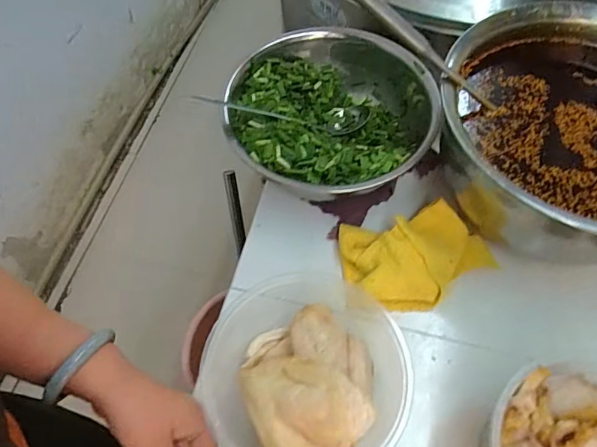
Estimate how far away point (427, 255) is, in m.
0.483
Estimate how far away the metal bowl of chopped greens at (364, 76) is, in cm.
56.6
